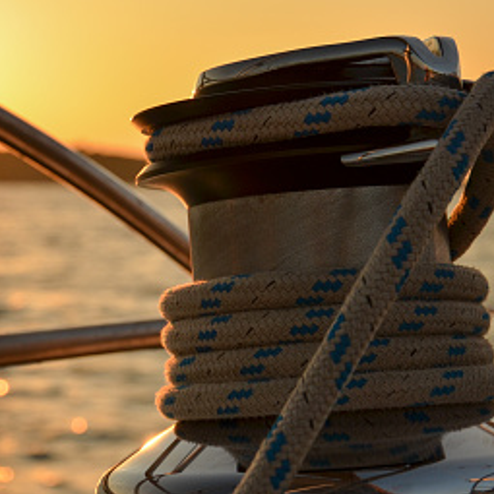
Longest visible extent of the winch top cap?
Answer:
4.1 in
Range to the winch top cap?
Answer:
23.3 in
